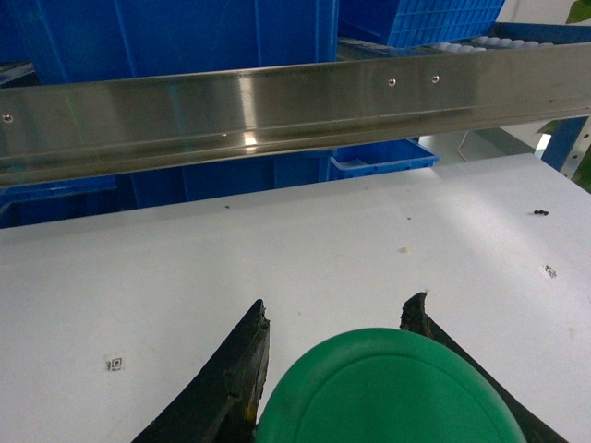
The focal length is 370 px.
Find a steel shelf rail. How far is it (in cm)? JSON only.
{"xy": [68, 138], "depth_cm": 37.7}
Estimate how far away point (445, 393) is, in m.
0.06
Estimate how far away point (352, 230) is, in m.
0.47
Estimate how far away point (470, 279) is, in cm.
40.5
